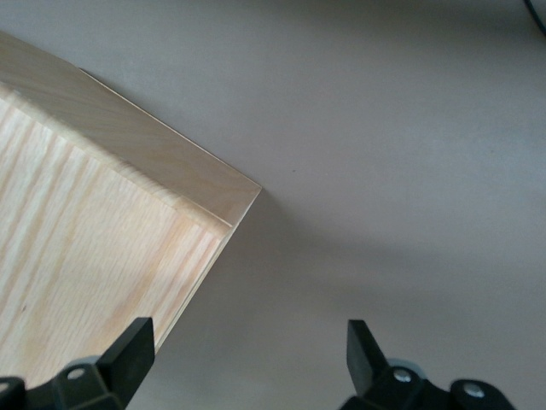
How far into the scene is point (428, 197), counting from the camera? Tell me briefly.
About 47.2 cm.
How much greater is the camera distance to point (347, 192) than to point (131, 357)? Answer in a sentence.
My estimate is 36.1 cm.
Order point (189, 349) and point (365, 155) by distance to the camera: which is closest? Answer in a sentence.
Point (365, 155) sits closer.
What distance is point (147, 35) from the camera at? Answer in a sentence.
The depth is 45.3 cm.
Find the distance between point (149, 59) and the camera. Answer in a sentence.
Its depth is about 45.8 cm.
